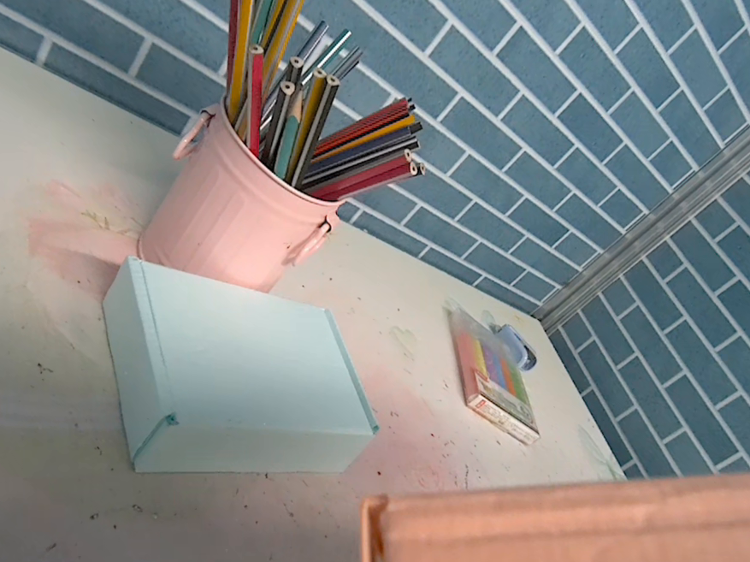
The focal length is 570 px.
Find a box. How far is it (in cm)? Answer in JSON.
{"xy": [244, 397], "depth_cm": 32.3}
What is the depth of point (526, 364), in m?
0.747
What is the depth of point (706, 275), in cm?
84.3
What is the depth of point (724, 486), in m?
0.076
